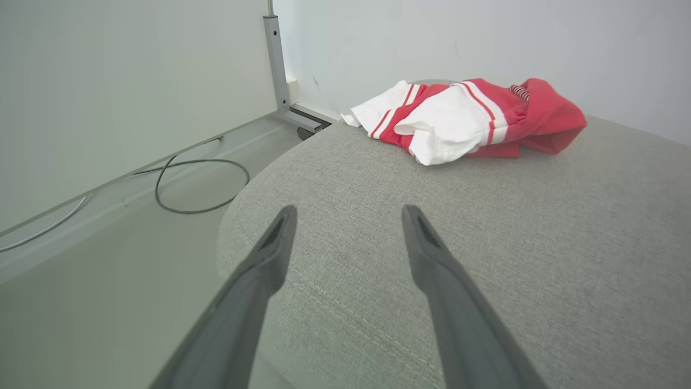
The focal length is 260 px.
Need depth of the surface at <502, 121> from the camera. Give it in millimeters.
244 millimeters
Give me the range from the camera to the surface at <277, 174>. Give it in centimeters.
27.9 centimeters
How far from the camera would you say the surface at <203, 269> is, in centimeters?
50.9 centimeters
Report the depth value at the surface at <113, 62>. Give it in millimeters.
508 millimeters
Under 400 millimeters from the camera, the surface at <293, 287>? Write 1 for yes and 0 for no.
1
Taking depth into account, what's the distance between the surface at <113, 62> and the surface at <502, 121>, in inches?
28.0 inches
